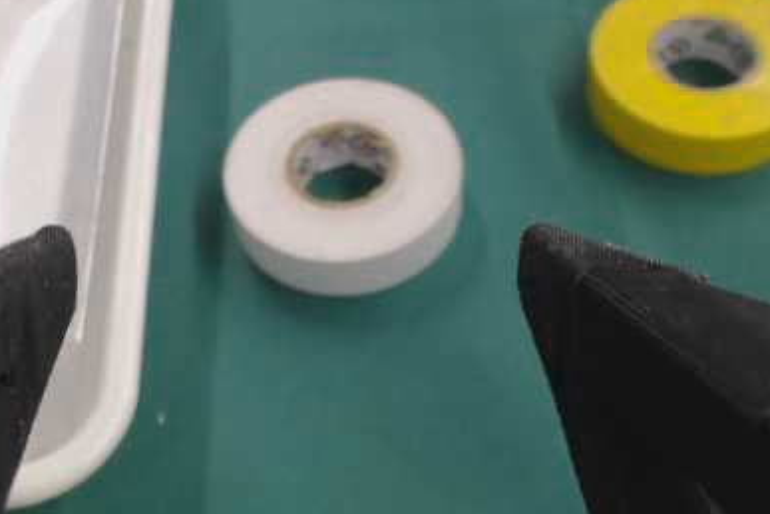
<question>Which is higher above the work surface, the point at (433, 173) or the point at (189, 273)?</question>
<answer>point at (433, 173)</answer>
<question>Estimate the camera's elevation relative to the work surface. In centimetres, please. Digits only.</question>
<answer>32.7</answer>
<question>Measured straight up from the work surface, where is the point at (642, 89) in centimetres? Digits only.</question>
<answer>2.0</answer>
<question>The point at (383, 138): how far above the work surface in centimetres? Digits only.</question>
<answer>1.9</answer>
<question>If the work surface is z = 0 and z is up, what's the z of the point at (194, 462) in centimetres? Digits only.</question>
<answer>0.0</answer>
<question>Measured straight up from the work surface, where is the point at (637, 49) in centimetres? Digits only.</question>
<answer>2.0</answer>
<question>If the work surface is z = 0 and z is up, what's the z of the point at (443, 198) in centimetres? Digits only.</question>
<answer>2.0</answer>
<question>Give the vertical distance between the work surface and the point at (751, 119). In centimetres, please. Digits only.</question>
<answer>2.0</answer>
